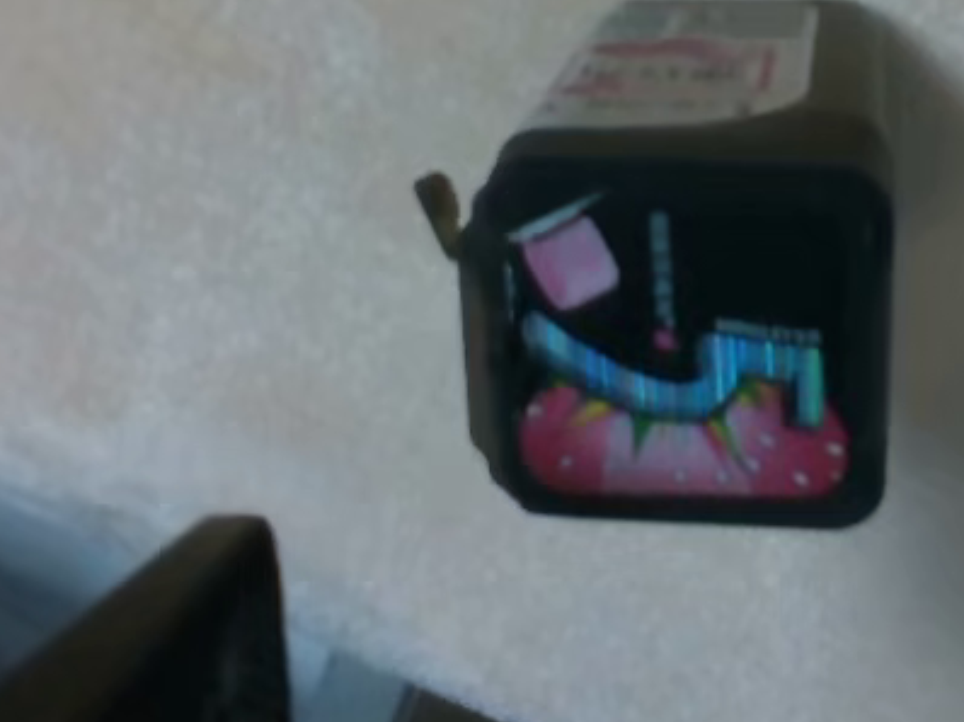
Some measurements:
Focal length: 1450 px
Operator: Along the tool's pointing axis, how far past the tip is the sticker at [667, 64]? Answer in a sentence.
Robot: Projected onto the approach axis, the distance from the fingertips to the sticker at [667, 64] comes to 6.9 cm.
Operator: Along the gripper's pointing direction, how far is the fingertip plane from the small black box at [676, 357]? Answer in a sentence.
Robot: The forward distance from the fingertips along the tool axis to the small black box at [676, 357] is 3.2 cm.
